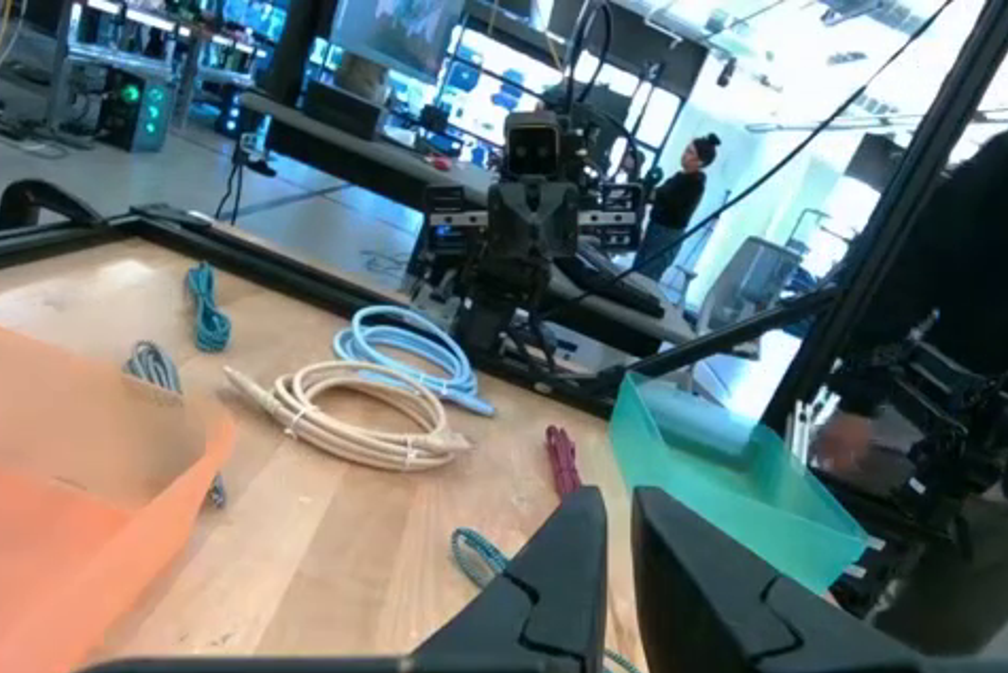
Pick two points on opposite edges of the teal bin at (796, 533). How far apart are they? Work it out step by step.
Actual size ≈ 26.8 cm
Opposite edges: (614, 413), (862, 548)
Size in the image = √((862 - 614)² + (548 - 413)²) = 282 px
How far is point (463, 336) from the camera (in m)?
0.761
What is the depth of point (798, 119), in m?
4.149
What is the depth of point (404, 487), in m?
0.466
